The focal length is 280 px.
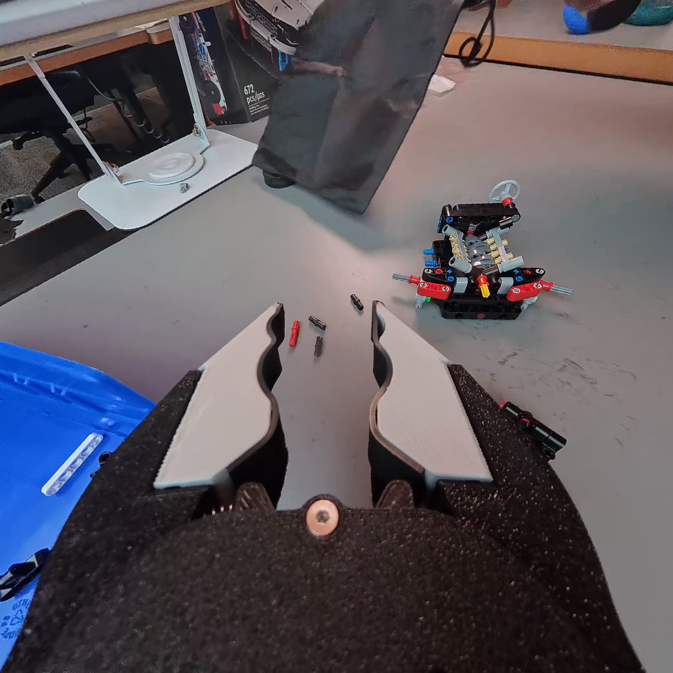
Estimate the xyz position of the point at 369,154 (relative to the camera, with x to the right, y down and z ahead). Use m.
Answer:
(0.033, -0.181, 0.281)

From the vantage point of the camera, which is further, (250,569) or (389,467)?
(389,467)

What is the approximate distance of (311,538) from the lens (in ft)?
0.161

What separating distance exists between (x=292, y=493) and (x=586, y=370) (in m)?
0.210

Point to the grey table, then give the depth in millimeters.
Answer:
(218, 277), 275 millimeters

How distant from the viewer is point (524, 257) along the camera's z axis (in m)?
0.254

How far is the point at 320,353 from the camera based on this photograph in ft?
0.717

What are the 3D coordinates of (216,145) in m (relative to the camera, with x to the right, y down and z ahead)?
(-0.183, -0.290, 0.428)

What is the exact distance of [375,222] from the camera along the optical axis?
30.0 cm

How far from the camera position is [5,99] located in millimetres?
1042

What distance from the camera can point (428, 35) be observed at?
0.237 metres

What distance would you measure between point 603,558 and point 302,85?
44.0cm

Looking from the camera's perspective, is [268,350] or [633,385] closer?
[268,350]

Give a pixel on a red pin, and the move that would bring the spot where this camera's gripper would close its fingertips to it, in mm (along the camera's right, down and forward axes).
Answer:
[294,333], offset (-33, 12, 72)

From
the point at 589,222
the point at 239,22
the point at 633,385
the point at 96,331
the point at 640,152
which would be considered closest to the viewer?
the point at 633,385

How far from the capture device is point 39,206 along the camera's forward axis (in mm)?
380

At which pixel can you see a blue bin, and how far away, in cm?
(54, 437), 19.8 cm

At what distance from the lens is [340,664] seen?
37 mm

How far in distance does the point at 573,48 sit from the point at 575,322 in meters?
0.539

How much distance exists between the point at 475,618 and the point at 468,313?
0.201m
